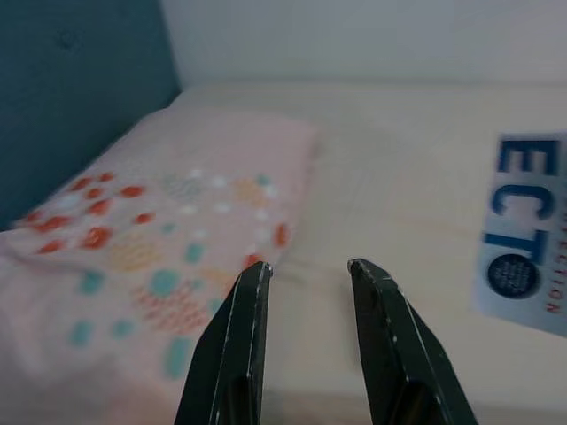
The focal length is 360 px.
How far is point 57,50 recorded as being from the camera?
57.1 centimetres

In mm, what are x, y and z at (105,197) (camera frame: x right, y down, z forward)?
(-232, -19, 467)

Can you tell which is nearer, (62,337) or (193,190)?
(62,337)

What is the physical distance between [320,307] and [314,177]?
0.304 metres

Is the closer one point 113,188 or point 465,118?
point 113,188

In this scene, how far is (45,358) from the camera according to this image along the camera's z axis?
336 mm

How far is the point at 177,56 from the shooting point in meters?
1.010

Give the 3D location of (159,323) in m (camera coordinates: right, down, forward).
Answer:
(-0.126, 0.111, 0.362)

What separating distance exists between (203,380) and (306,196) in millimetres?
616

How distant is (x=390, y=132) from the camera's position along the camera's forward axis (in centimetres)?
83.6

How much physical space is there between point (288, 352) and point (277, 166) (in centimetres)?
29.1

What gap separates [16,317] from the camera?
1.152 ft

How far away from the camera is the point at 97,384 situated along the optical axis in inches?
13.26

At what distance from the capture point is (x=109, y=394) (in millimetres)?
338

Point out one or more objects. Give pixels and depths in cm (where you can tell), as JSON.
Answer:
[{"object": "pink pillow", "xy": [169, 239], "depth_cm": 41.9}, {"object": "book", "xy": [528, 221]}]

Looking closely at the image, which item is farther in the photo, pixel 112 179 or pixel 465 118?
pixel 465 118

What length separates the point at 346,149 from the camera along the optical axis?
31.35 inches

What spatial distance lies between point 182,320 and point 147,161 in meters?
0.270
